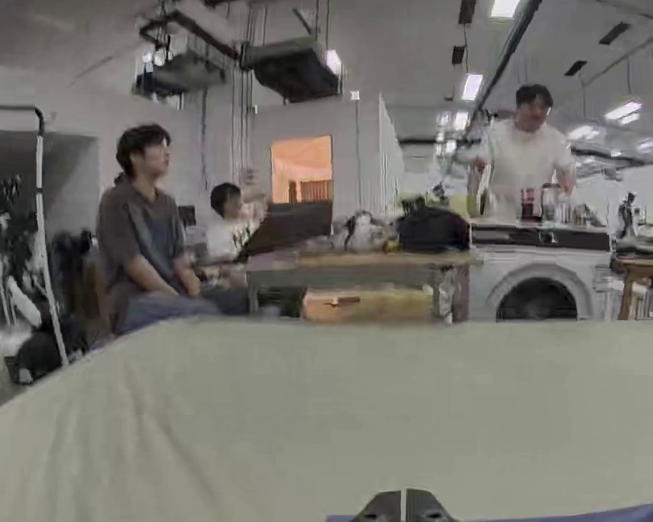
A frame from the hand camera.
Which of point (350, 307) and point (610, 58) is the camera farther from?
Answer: point (610, 58)
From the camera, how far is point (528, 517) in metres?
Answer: around 0.24 m
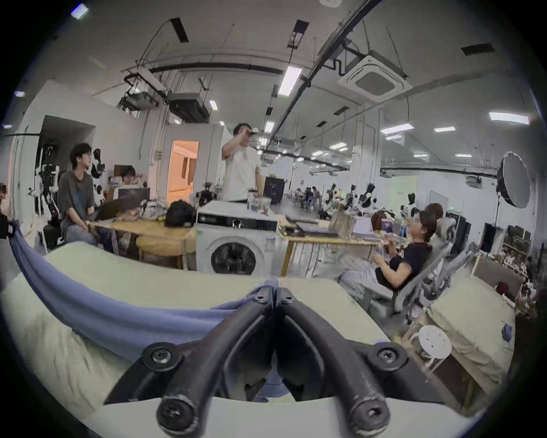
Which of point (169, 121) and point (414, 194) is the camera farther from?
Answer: point (169, 121)
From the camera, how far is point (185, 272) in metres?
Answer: around 0.79 m
